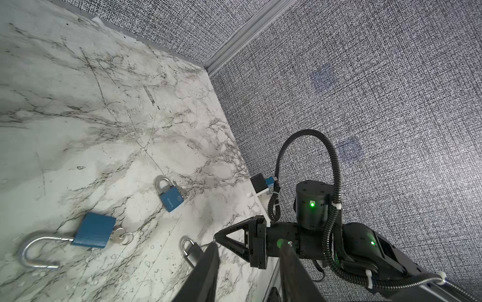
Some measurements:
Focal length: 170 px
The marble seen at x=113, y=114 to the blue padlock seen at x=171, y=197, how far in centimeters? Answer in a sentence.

The straight-line distance between the marble seen at x=113, y=114 and the blue padlock seen at x=171, y=197 is 17.6 centimeters.

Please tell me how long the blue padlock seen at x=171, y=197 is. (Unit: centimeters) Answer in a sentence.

In the real world, the longest dimension of the blue padlock seen at x=171, y=197 is about 6.6 centimeters.

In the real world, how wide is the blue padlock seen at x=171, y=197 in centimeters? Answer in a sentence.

A gripper closing on the blue padlock seen at x=171, y=197 needs an opening of about 3.5 centimeters.

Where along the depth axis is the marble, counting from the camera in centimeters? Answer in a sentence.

The camera depth at the marble is 30.6 centimeters.

